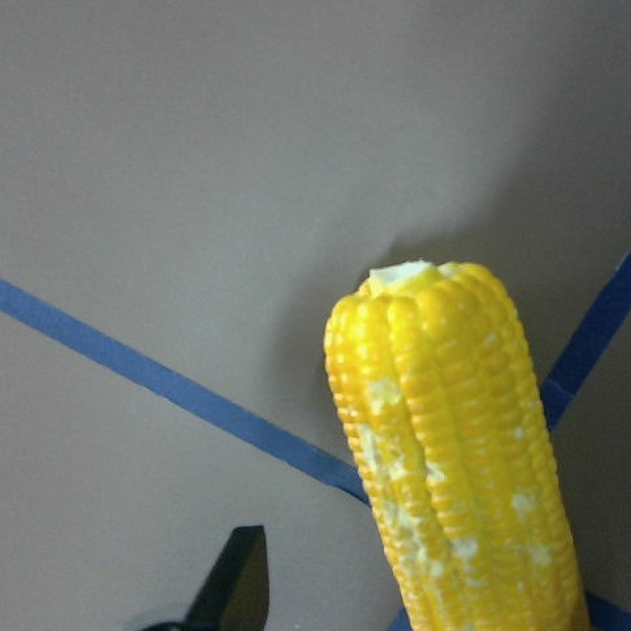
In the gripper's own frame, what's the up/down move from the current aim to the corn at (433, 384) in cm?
4.6 cm up
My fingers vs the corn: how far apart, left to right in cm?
0.5 cm to the left
